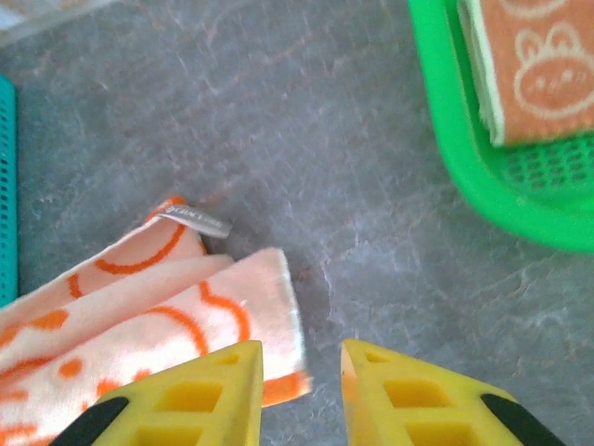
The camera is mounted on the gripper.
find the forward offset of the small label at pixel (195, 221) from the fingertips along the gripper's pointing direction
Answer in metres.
About 0.207 metres.
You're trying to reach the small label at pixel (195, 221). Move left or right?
Left.
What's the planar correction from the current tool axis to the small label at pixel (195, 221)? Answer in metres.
0.090 metres left / 0.063 metres down.
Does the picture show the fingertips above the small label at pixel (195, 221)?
No.
